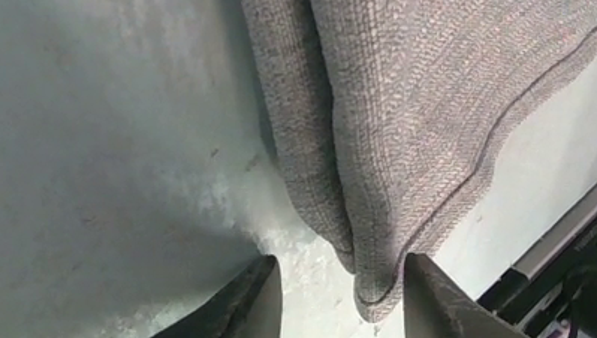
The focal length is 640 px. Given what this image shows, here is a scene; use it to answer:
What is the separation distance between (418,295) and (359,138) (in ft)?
0.100

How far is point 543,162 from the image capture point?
0.261 meters

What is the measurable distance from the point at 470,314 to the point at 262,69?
0.053m

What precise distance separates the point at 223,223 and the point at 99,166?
35mm

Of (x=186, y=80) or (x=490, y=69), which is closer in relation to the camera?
(x=186, y=80)

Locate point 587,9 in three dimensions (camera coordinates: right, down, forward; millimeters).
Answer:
(90, -49, 195)

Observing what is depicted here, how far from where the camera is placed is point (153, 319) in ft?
0.432

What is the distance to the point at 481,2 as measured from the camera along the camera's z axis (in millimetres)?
146

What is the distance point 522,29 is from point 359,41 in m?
0.087

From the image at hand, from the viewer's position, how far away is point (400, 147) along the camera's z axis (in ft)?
0.427

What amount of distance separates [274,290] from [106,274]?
0.044 m

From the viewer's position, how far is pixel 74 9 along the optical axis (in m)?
0.085

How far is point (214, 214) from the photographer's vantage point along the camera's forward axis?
0.128 meters

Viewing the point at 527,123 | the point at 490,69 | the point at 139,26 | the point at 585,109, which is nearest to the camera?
the point at 139,26

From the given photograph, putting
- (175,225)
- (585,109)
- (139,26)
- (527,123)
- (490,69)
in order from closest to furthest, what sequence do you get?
(139,26)
(175,225)
(490,69)
(527,123)
(585,109)

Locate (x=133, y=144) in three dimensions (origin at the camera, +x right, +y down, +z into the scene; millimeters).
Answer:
(-26, -4, 104)

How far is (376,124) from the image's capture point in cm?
11.7

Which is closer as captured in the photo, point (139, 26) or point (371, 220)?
point (139, 26)

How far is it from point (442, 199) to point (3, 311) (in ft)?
0.362

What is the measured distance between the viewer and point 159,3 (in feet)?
0.306

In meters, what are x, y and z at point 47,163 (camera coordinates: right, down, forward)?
(-0.036, -0.001, 0.095)

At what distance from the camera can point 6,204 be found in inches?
3.67
